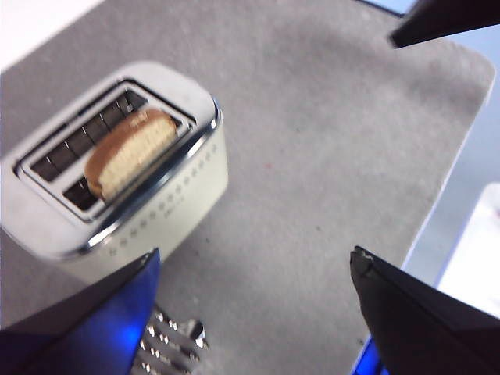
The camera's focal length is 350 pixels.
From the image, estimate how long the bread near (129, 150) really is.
It measures roughly 10.1 cm.
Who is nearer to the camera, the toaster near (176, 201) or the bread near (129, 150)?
It's the bread.
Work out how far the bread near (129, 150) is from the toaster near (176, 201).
Roughly 10.1 cm.
